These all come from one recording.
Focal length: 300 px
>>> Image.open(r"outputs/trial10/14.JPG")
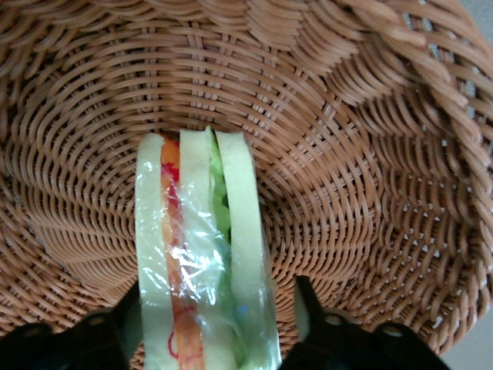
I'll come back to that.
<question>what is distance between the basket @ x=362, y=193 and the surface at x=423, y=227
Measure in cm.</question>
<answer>~3.2 centimetres</answer>
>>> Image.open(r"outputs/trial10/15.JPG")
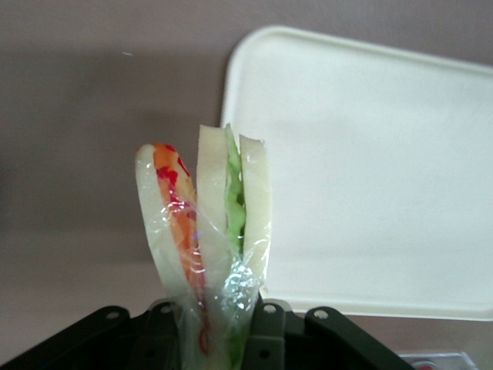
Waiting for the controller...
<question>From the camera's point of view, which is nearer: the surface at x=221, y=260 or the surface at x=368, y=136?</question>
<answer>the surface at x=221, y=260</answer>
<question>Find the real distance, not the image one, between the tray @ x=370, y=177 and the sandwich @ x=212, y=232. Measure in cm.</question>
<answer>~19.4 centimetres</answer>
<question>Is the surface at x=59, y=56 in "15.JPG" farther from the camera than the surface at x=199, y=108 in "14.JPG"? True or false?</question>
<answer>true</answer>
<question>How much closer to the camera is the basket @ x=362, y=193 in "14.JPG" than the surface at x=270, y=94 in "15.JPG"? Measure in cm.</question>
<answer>7.0 centimetres</answer>
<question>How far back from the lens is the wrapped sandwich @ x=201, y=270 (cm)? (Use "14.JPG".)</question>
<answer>~11.3 centimetres</answer>
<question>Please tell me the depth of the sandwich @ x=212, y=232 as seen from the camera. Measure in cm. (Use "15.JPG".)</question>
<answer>~12.1 centimetres</answer>
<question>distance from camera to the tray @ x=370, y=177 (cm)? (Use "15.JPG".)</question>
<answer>~26.7 centimetres</answer>
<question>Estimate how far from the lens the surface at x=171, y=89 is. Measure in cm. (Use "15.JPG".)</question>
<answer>~22.1 centimetres</answer>
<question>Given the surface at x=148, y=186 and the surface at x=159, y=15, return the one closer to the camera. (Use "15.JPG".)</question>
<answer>the surface at x=148, y=186</answer>
